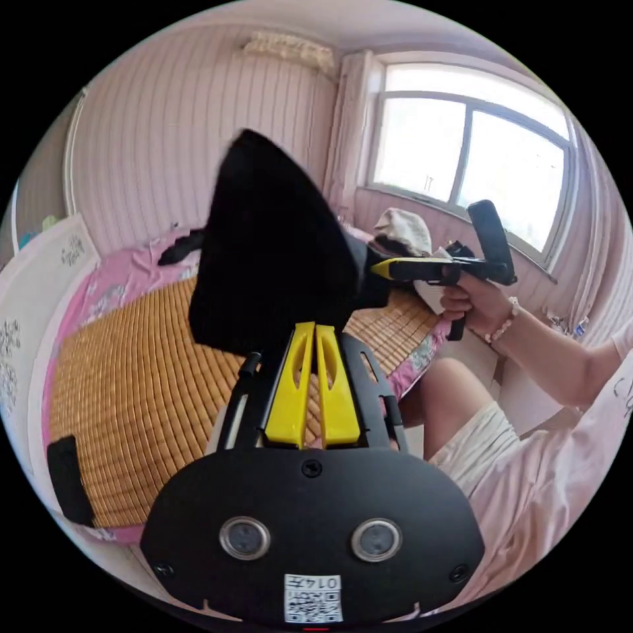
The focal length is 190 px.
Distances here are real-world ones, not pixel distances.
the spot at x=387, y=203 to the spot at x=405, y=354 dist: 1928 mm
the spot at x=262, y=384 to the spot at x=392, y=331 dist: 618 mm
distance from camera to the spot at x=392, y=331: 627 mm
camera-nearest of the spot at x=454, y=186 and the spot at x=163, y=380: The spot at x=163, y=380
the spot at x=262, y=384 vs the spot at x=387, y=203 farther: The spot at x=387, y=203
